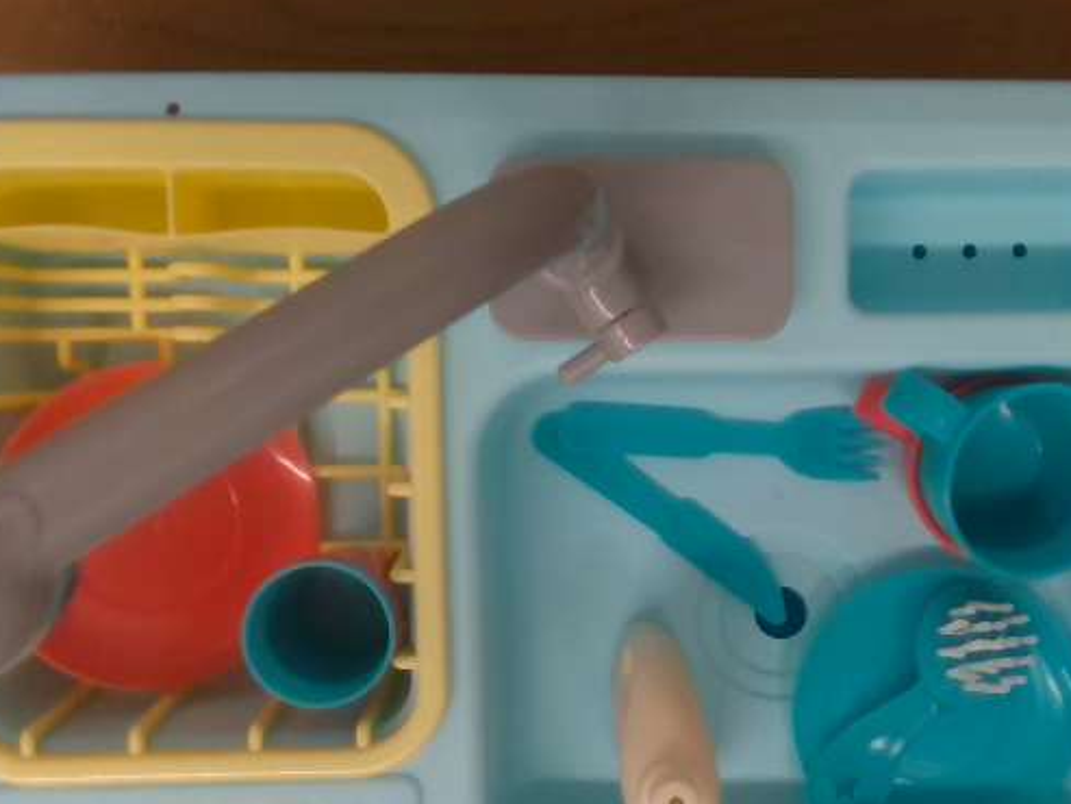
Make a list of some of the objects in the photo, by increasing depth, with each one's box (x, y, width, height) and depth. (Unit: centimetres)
red plate: [0, 363, 319, 328]; 41.4 cm
red cup: [854, 376, 163, 182]; 41.6 cm
blue cup: [241, 558, 159, 150]; 42.1 cm
blue fork: [560, 402, 322, 78]; 44.7 cm
blue knife: [532, 413, 254, 211]; 45.0 cm

